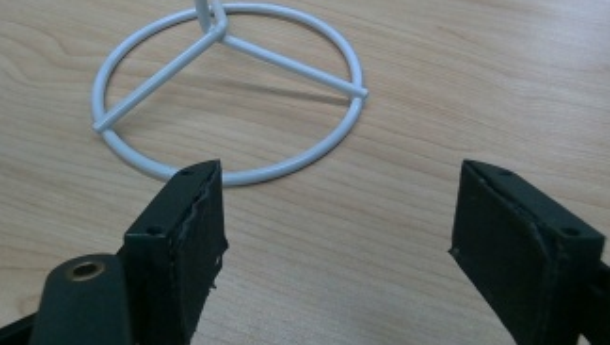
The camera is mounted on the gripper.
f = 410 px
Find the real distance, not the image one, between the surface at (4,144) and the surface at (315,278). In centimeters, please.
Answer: About 15.2 cm
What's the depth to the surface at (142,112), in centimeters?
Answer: About 19.6 cm
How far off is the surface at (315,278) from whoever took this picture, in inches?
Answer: About 5.8 in
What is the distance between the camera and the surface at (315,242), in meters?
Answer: About 0.156 m
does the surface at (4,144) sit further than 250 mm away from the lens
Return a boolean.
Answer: False
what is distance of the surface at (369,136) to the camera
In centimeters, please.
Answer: About 19.0 cm
